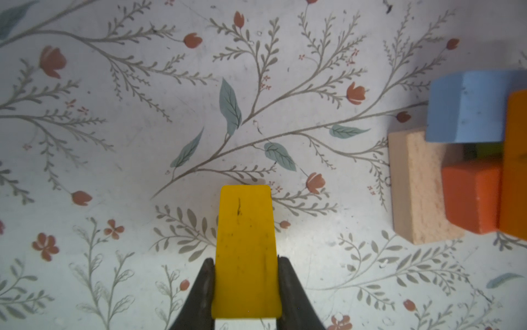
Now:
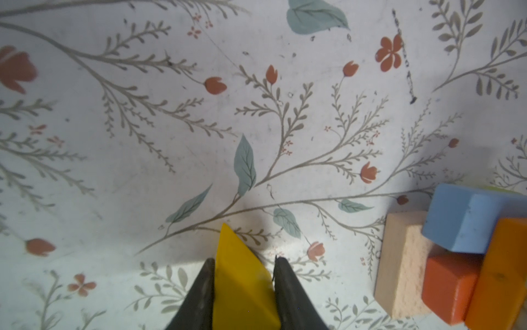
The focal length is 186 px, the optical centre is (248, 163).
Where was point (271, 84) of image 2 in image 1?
[240, 28]
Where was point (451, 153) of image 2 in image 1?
[453, 55]
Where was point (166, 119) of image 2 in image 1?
[158, 77]
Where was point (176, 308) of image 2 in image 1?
[191, 248]
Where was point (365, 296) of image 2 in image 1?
[383, 230]
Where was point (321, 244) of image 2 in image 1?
[319, 175]
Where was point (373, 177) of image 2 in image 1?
[362, 97]
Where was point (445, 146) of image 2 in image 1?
[443, 50]
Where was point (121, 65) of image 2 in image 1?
[120, 41]
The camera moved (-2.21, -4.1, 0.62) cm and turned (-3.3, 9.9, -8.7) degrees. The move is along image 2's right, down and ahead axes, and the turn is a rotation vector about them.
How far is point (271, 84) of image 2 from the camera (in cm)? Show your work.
Same point in image 1: (240, 28)
Lens distortion: small, but non-square pixels can throw off triangulation
Depth ≈ 9.1 cm
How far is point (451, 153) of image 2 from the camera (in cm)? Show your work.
Same point in image 1: (453, 55)
Lens distortion: small, but non-square pixels can throw off triangulation
Depth ≈ 11.5 cm
